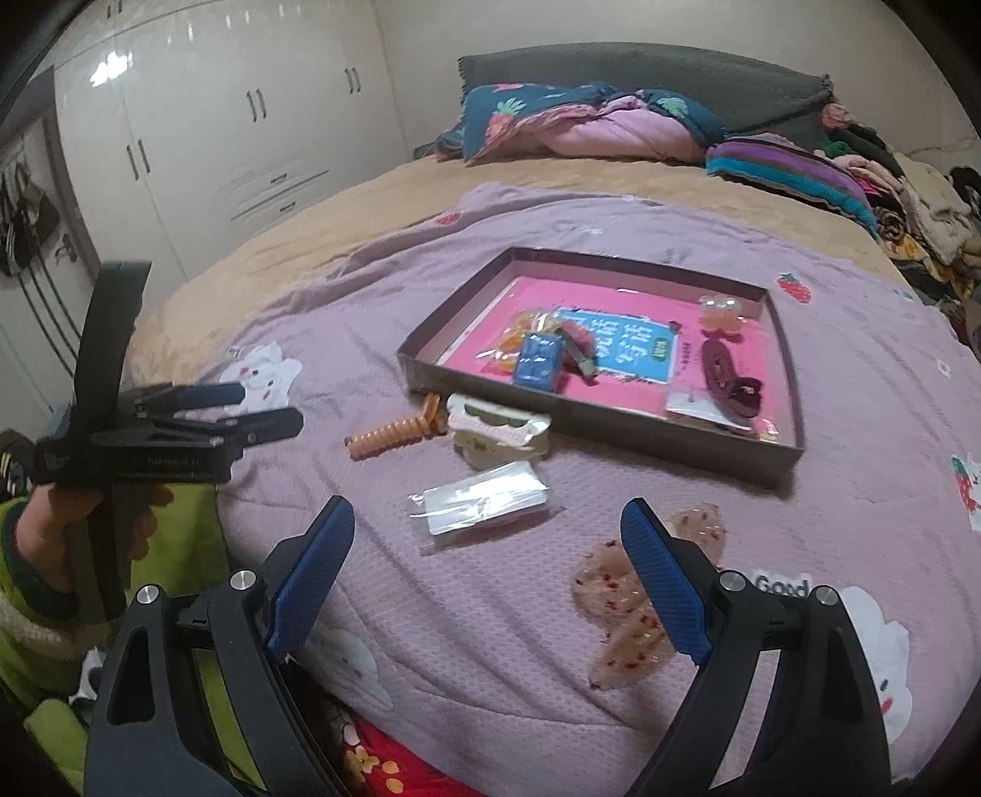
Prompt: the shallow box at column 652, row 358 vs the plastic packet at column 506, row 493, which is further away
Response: shallow box

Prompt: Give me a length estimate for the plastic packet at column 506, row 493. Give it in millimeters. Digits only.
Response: 84

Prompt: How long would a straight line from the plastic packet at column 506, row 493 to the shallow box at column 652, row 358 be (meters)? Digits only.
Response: 0.178

